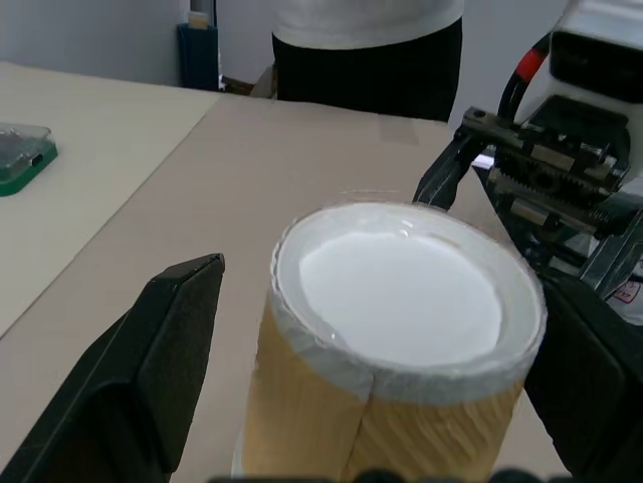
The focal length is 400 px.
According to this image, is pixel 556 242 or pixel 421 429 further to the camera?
pixel 556 242

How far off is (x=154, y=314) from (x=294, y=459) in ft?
0.118

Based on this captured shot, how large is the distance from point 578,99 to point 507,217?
66mm

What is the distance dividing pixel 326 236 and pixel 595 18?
0.139 metres

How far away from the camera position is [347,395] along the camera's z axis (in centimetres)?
6.2

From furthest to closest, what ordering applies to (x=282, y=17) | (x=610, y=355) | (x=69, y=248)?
(x=282, y=17) > (x=69, y=248) > (x=610, y=355)

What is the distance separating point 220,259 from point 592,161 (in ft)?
0.509

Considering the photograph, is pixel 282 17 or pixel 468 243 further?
pixel 282 17

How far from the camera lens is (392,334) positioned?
6.8 centimetres

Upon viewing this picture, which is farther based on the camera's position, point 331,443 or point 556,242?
point 556,242

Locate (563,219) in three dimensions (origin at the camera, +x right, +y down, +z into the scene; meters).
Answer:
(0.108, -0.010, 0.176)

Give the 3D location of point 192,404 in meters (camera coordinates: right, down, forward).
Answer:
(-0.026, 0.032, 0.079)

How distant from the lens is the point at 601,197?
0.164 metres

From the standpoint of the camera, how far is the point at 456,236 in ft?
0.294

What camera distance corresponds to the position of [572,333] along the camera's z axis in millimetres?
70

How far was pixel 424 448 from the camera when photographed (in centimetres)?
6.4

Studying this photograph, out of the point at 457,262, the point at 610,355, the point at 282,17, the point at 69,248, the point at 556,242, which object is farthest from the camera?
the point at 282,17

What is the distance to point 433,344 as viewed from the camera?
2.62 inches

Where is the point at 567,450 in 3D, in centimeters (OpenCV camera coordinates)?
(4.3, 3.7, 6.9)

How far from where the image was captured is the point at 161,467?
0.068 metres

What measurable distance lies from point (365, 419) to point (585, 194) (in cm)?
15.8

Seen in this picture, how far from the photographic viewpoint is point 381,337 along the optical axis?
0.219 feet

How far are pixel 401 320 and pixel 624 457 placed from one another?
40mm
